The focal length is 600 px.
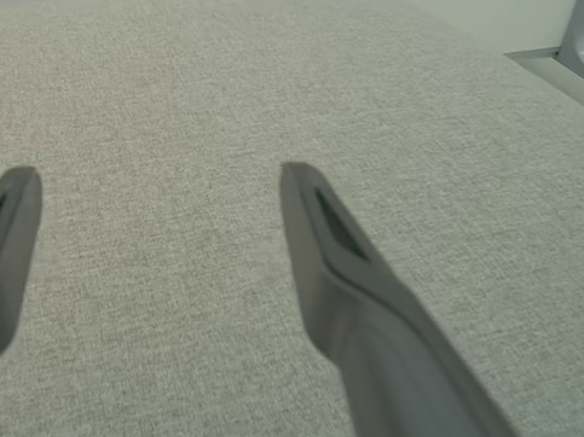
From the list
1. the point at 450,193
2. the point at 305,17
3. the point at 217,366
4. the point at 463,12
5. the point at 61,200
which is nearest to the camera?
the point at 217,366

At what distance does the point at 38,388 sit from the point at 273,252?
105 millimetres

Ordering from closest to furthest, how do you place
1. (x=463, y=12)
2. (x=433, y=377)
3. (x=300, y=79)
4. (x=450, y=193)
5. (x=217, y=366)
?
(x=433, y=377) → (x=217, y=366) → (x=450, y=193) → (x=300, y=79) → (x=463, y=12)

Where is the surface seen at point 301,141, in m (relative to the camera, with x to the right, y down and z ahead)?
(0.005, -0.039, 0.310)

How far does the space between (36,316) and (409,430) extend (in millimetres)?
175

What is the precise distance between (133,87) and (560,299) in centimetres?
22.5

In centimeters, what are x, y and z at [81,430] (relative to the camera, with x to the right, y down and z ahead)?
(-6.7, 6.8, 19.0)

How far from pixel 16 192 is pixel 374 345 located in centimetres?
5.8

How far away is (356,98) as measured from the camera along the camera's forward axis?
0.349 metres

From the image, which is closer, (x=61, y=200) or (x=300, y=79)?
(x=61, y=200)

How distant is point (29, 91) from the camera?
0.315 m

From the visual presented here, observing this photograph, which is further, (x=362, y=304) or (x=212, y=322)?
(x=212, y=322)

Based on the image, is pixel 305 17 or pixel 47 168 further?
pixel 305 17

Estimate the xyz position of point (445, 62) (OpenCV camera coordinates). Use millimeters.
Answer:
(96, -100, 403)

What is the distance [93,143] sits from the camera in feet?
0.937

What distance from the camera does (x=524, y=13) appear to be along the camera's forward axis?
3.391 ft

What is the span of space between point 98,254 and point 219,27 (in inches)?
8.96

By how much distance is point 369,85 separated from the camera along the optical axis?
363 mm

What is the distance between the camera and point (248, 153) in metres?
0.296

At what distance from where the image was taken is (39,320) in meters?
0.211

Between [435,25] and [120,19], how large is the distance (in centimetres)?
23.2

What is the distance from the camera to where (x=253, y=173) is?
0.937 ft

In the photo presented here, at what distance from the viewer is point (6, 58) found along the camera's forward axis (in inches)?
13.38
